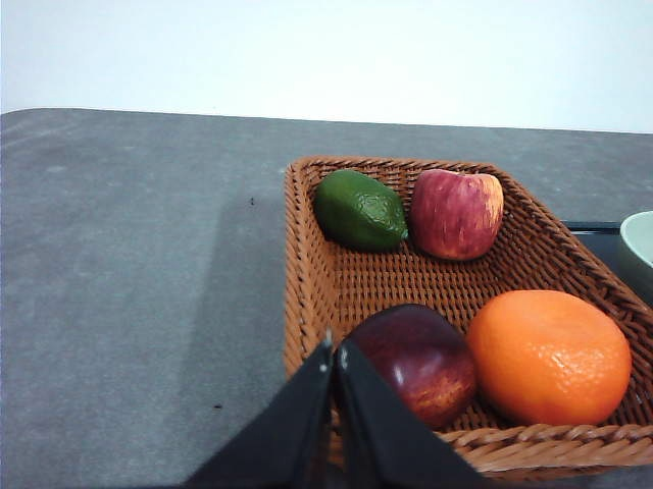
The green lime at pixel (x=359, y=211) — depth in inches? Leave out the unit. 13.9
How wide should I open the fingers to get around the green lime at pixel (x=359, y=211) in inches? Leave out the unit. 2.2
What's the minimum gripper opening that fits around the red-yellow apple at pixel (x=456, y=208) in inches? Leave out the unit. 2.7
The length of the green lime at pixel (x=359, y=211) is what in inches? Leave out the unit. 3.2
